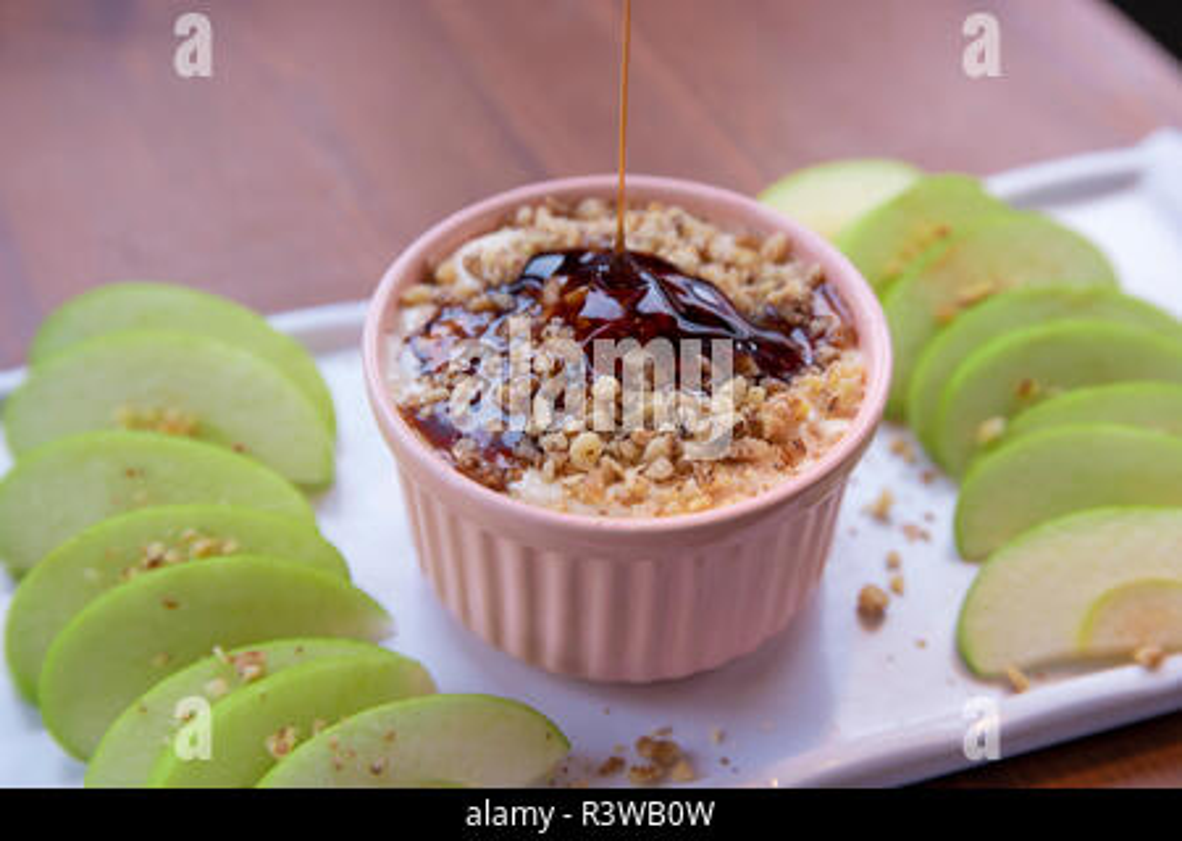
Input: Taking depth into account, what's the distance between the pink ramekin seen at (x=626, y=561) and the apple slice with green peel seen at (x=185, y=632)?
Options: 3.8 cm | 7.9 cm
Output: 7.9 cm
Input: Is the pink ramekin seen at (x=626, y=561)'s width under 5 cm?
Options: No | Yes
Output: No
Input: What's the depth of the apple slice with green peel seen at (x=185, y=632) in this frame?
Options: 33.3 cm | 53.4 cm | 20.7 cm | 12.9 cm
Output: 33.3 cm
